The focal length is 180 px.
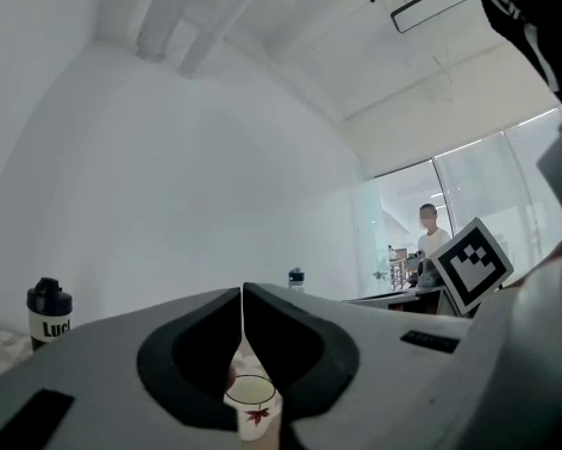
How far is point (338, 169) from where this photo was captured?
1.681m

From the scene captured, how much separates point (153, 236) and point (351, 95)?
296.4 centimetres

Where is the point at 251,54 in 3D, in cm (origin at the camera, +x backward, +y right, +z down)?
(-123.2, -21.2, -161.5)

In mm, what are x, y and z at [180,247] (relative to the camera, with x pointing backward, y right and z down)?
(-550, -333, 84)

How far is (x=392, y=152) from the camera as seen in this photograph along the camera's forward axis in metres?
2.291

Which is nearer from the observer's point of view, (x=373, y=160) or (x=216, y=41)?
(x=216, y=41)

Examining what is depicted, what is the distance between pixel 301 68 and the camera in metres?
1.782

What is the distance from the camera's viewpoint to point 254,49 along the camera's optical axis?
1.267 m

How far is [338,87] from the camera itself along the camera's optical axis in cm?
206.9

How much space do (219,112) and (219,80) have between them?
250 millimetres

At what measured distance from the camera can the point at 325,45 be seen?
1.478 meters

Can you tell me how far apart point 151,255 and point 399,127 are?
3.078 meters

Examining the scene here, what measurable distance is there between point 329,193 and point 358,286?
34.20 inches

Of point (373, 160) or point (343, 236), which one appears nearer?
point (343, 236)

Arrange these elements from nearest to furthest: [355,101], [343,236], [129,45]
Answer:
[129,45]
[343,236]
[355,101]

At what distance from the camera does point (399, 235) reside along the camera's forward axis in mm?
4101

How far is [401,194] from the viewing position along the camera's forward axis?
3.371m

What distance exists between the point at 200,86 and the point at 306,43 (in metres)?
1.574

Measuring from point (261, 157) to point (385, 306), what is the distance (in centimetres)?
87.3

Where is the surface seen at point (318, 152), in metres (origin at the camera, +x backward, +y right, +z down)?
(-1.425, 0.327, -0.588)

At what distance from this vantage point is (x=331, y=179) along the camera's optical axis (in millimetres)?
1509

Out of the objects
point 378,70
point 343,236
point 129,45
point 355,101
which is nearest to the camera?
point 129,45
